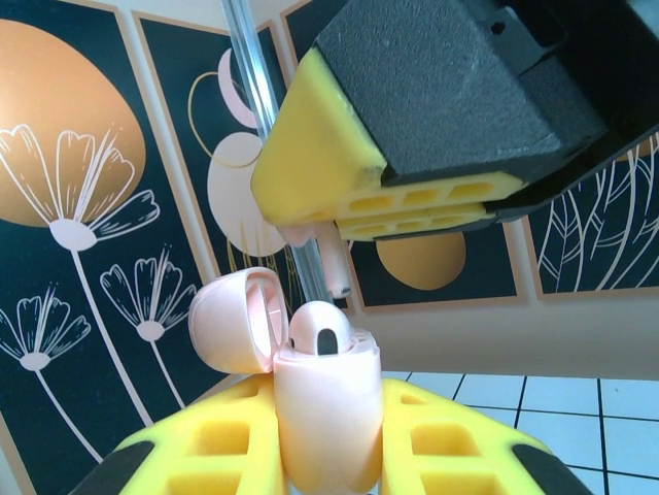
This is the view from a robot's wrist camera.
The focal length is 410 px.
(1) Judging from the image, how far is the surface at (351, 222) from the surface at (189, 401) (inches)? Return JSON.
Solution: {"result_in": 24.5}
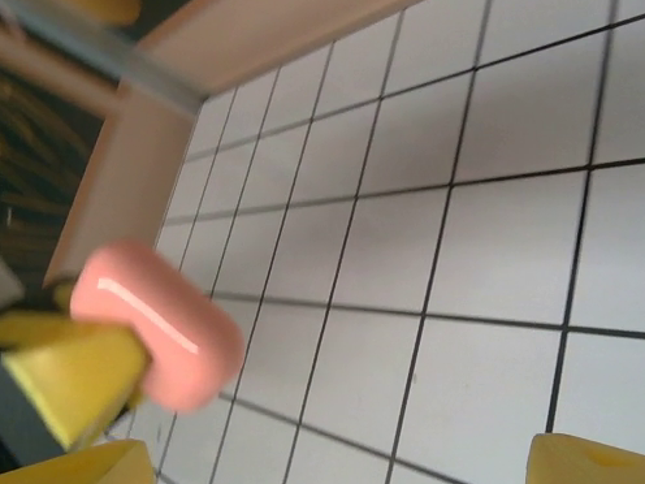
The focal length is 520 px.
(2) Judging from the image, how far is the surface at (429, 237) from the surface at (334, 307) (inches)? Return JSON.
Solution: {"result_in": 4.0}
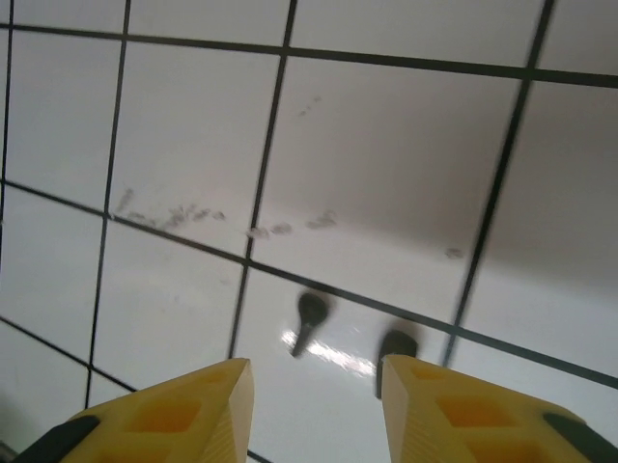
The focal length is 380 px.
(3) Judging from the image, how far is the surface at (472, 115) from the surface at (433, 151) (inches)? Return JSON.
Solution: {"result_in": 0.8}
